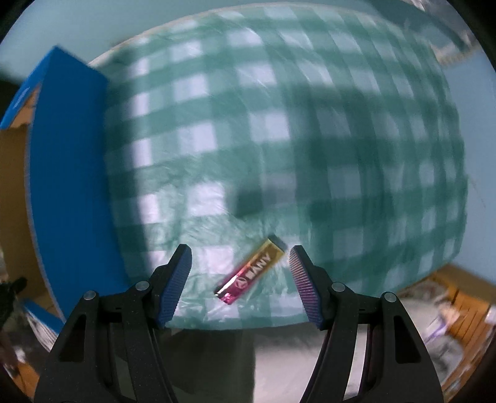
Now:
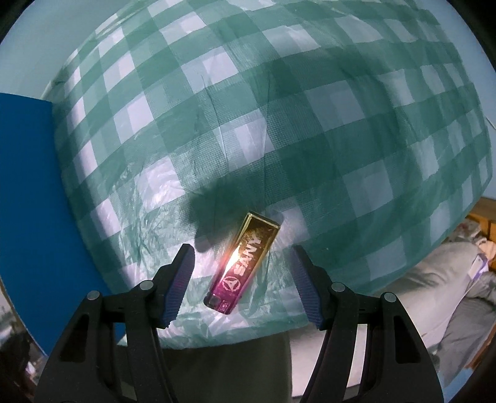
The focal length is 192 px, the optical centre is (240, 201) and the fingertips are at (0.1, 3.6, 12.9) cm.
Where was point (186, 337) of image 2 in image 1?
[183, 318]
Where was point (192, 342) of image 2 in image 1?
[186, 323]
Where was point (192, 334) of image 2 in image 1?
[190, 317]
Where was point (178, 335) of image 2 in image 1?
[178, 315]
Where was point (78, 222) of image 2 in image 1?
[110, 202]
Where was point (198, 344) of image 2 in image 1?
[191, 326]
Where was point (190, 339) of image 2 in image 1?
[185, 321]
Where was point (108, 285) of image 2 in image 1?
[127, 270]
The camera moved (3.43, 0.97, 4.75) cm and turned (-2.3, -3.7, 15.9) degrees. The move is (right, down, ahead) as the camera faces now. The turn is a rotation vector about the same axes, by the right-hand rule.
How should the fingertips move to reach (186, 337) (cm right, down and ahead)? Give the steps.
Same point in image 1: (183, 318)
Lens distortion: too large to triangulate
Estimated depth: about 13.6 cm
Right of the camera: about -4.8 cm
Down from the camera: about 12.3 cm
Offset = (right, down, depth) - fingertips = (-4.8, 12.3, 13.6) - (0.1, 3.6, 12.9) = (-4.9, 8.7, 0.7) cm
Between the fingers? no
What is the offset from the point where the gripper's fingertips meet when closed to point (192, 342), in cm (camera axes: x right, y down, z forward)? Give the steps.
Same point in image 1: (186, 323)
Lens distortion: too large to triangulate
Estimated depth: about 13.6 cm
Right of the camera: about -4.4 cm
Down from the camera: about 12.9 cm
Offset = (right, down, depth) - fingertips = (-4.4, 12.9, 13.6) - (0.1, 3.6, 12.9) = (-4.5, 9.3, 0.7) cm
Between the fingers? no
